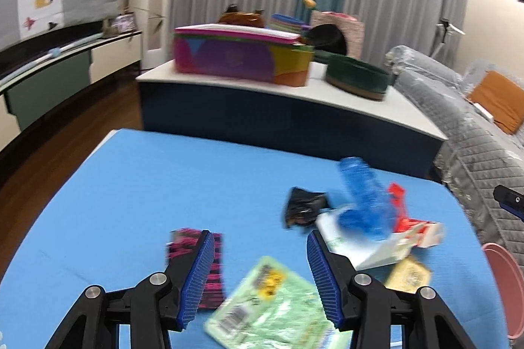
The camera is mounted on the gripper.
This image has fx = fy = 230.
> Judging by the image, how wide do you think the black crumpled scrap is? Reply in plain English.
The black crumpled scrap measures 4.5cm across.
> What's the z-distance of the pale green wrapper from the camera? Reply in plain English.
From where the picture was taken, the pale green wrapper is about 17.7cm away.
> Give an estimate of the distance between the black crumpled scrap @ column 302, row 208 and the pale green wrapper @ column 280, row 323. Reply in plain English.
A straight line from the black crumpled scrap to the pale green wrapper would be 13.7cm long.
